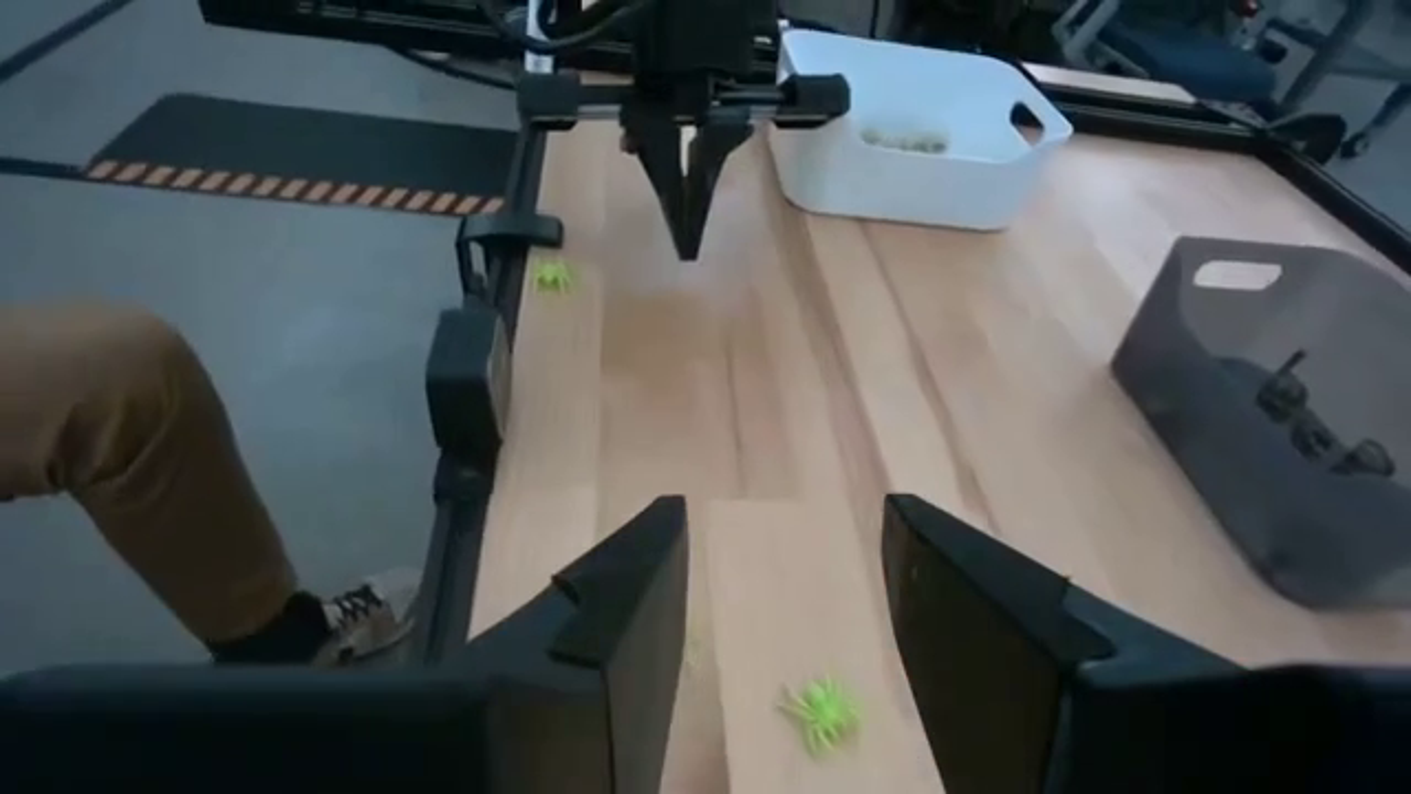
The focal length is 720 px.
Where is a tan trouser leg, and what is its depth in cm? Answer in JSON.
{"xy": [203, 528], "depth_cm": 69.0}
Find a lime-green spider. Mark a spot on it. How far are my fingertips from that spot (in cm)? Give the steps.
Where the fingertips would meet: pixel (776, 524), depth ≈ 10.9 cm
Lime-green spider: pixel (821, 706), depth ≈ 27.9 cm
Forward = object depth - fingertip depth = 27.9 - 10.9 = 17.0 cm
Right of the fingertips ≈ 3.4 cm
Down from the fingertips ≈ 10.0 cm
Distance = sqrt(forward^2 + right^2 + down^2) = sqrt(17.0^2 + 3.4^2 + 10.0^2) = 20.0 cm
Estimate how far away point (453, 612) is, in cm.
27.8
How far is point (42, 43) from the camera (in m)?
2.24
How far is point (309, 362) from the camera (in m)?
1.48
